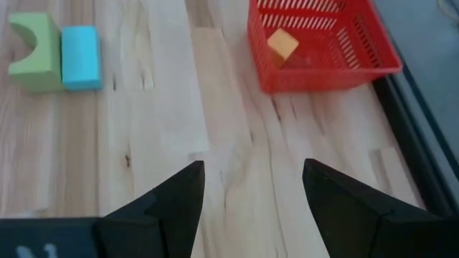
If a robot misplaced the light blue block at <79, 58> onto the orange cube at <282, 44>'s location, which direction in the image fixes it, left or right?
(a) left (b) right
Answer:
a
Suppose the light blue block at <79, 58> and the orange cube at <282, 44> trade spots. Would the light blue block at <79, 58> then be the one farther left in the image?
(a) yes (b) no
Answer:
b
